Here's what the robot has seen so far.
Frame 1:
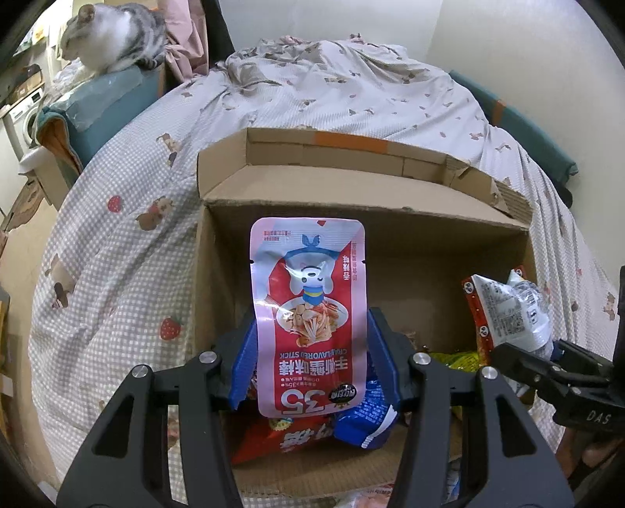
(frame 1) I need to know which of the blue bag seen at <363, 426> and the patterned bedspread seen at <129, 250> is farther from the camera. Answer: The patterned bedspread
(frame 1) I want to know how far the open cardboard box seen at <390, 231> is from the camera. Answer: 0.170 meters
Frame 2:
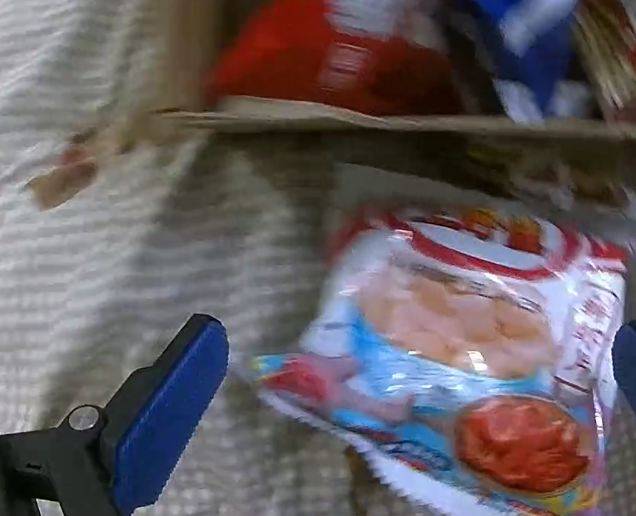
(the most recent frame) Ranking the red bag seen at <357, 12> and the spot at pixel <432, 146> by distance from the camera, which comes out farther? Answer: The spot at pixel <432, 146>
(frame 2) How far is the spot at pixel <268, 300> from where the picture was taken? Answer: 0.168 meters
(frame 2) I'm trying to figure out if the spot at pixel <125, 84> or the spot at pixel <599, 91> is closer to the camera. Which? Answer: The spot at pixel <599, 91>
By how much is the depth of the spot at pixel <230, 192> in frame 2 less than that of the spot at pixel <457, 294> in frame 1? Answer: 0.064 meters
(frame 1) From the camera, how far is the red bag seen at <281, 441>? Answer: 0.111 meters
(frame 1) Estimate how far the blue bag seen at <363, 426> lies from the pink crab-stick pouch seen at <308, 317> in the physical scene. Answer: 0.087 meters
